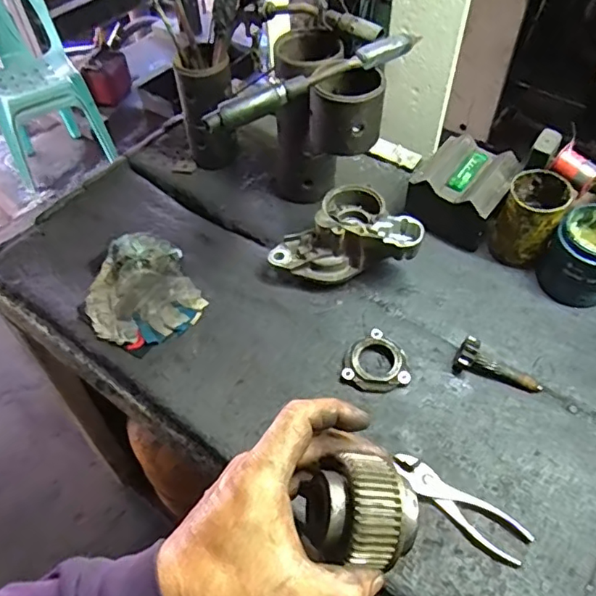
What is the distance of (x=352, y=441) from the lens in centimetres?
33.5

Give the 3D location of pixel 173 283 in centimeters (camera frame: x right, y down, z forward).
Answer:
(-17.3, -2.1, 74.7)

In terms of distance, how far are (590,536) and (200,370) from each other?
0.460m

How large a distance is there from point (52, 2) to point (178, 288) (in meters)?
2.273

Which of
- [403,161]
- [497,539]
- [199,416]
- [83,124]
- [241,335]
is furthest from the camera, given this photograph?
[83,124]

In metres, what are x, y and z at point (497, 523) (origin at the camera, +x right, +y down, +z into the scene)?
(0.201, 0.229, 0.542)

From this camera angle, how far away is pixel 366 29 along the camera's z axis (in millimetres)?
665

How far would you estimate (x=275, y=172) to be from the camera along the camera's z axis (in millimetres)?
833

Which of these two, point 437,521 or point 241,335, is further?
point 241,335

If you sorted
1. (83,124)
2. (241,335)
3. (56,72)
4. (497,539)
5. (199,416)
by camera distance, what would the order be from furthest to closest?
(83,124) > (56,72) > (241,335) > (199,416) > (497,539)

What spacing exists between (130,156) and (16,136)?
176.4 cm

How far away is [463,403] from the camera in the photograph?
2.063 ft

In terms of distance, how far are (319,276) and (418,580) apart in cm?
37.2

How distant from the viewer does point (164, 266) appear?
77.7 cm

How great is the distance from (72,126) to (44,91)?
312 millimetres

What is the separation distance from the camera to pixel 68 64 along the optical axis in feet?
7.320

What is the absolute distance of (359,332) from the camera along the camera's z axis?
0.689 metres

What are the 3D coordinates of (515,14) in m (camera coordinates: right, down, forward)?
(0.420, -0.548, 1.035)

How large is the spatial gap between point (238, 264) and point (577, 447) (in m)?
0.486

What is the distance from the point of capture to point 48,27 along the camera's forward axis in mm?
2381

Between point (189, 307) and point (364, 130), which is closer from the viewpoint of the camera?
point (364, 130)

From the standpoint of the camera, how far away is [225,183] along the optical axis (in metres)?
0.865
